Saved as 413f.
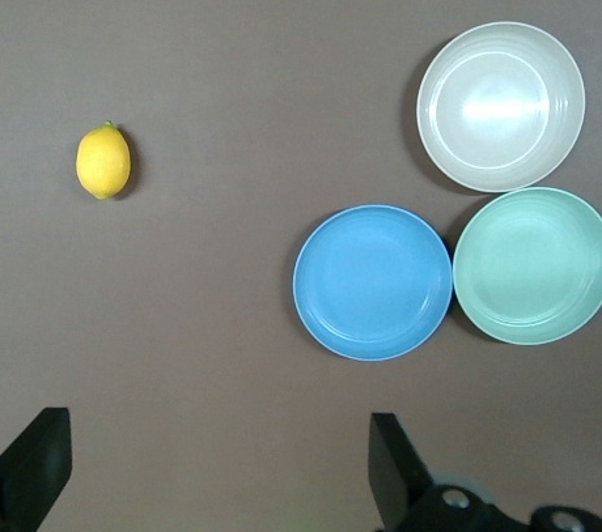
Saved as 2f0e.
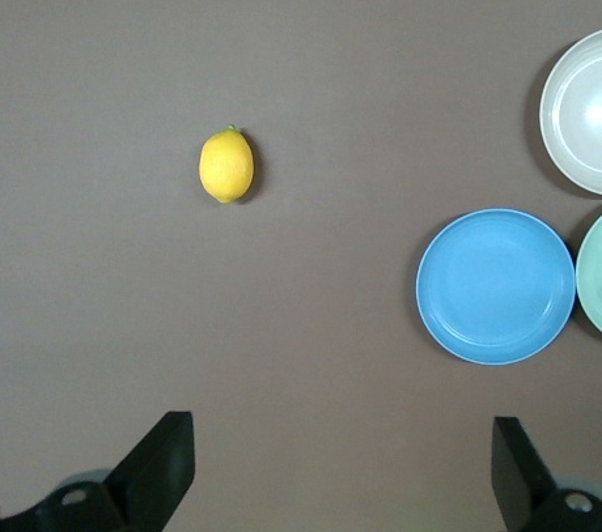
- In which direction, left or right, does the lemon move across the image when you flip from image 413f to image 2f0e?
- right
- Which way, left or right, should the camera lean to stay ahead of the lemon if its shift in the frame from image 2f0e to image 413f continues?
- left
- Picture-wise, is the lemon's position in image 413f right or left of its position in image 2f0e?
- left
